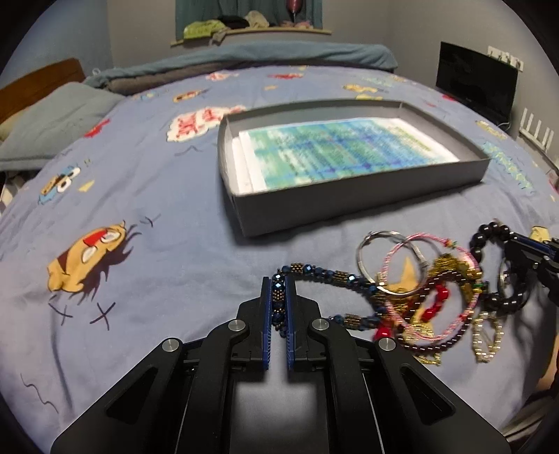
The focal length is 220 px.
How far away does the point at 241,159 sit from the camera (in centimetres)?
22.0

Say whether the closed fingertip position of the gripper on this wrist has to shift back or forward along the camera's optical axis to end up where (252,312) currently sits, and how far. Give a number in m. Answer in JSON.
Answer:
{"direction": "back", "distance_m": 0.041}

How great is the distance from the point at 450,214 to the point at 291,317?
0.17 metres

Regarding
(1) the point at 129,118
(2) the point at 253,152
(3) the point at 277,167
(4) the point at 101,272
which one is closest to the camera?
(4) the point at 101,272

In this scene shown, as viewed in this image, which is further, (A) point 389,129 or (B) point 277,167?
(A) point 389,129

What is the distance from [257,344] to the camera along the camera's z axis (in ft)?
0.23

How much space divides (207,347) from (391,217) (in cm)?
14.7

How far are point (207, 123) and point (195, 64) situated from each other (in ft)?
2.78

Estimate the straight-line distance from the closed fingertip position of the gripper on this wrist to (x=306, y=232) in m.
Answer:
0.04

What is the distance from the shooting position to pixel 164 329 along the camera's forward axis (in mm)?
95

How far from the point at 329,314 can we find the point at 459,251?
116mm

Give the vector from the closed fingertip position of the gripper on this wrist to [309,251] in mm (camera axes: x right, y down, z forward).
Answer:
(19, -22, 4)

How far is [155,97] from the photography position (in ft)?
1.80

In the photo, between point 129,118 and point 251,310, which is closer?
point 251,310

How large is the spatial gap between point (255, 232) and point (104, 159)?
32.6cm

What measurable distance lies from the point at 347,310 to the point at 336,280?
0.02 m

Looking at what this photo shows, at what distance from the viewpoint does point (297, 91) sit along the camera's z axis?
0.43 m

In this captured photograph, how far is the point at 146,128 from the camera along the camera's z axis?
332mm

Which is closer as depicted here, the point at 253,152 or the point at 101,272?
the point at 101,272

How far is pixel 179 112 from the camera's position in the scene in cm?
37.6

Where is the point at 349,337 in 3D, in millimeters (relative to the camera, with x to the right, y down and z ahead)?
(26, 39, 69)

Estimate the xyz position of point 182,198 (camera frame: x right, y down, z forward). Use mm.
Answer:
(-88, -30, 181)

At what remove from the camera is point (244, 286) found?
0.391ft

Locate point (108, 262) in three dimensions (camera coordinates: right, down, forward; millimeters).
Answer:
(-129, 24, 123)

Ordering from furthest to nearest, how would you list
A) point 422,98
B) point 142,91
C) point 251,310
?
point 142,91 → point 422,98 → point 251,310

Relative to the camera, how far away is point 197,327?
99 millimetres

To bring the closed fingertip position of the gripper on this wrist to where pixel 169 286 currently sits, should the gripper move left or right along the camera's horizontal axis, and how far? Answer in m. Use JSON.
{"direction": "left", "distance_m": 0.066}
